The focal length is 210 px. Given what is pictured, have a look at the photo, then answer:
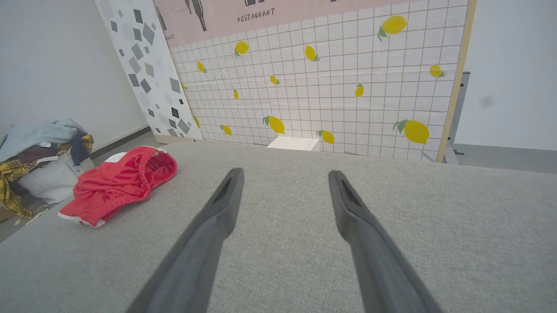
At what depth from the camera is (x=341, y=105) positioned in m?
0.837

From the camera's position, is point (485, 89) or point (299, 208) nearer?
point (299, 208)

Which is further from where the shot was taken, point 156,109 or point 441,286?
point 156,109

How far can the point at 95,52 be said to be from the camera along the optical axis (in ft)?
5.072

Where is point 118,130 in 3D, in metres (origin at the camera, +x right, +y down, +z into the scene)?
(-1.348, -0.207, 1.777)

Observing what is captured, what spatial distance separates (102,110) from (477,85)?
2.284 meters

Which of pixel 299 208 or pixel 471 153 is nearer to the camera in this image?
pixel 299 208

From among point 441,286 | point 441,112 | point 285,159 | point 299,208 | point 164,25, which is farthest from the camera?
point 164,25

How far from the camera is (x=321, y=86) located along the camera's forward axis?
0.837m

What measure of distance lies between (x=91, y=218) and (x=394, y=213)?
1.403 feet

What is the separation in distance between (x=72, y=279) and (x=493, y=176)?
58.7 cm

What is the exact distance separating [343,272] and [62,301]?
32.5 centimetres

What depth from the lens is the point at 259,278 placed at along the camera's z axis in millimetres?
216

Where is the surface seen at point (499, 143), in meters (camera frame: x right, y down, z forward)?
(0.846, -0.046, 0.798)

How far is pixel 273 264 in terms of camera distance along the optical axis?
0.227m

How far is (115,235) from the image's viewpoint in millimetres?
309

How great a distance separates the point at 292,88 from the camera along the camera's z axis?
896mm

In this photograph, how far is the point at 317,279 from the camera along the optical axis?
0.206 metres

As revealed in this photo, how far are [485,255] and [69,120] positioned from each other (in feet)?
5.695

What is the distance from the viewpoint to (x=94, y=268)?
266 millimetres

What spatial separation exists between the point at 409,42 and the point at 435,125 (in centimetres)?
28.7

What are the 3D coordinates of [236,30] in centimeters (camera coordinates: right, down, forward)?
(-17.4, -51.6, 88.0)

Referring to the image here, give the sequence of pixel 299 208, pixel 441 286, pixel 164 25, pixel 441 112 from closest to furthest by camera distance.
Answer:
1. pixel 441 286
2. pixel 299 208
3. pixel 441 112
4. pixel 164 25
